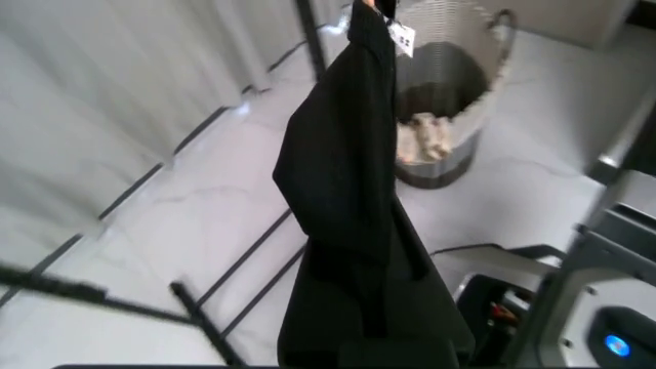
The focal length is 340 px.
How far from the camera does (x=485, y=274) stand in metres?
0.780

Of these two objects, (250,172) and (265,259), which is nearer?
(265,259)

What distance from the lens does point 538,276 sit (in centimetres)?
74.9

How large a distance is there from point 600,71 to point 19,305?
2378 millimetres

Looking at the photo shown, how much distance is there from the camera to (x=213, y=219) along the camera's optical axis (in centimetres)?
128.0

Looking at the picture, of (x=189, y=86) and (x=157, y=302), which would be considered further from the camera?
(x=189, y=86)

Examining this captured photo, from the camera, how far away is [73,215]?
4.070 feet

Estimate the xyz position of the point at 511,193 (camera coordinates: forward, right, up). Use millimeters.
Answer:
(1118, 623, -23)

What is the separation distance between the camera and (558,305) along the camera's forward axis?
35.1cm

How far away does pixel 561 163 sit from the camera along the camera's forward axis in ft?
3.729

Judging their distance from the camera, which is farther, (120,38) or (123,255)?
(123,255)

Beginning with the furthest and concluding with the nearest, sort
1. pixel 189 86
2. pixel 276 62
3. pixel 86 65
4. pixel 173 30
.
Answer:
pixel 276 62, pixel 189 86, pixel 173 30, pixel 86 65

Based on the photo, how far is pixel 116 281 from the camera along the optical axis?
1.228 meters

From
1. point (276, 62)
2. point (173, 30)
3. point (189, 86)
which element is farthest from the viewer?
point (276, 62)

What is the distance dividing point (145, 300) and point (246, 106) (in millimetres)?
897

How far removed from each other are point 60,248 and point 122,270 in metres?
0.300

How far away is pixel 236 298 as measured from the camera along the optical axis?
111.8cm

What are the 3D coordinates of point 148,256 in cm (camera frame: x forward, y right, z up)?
(125.4, -66.8, -26.6)

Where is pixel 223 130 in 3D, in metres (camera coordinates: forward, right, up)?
(1.492, -0.453, 0.247)

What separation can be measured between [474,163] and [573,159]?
32.2 centimetres

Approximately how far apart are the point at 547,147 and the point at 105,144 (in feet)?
5.309

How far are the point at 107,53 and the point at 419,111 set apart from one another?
111.2 centimetres

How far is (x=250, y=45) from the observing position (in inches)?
53.20
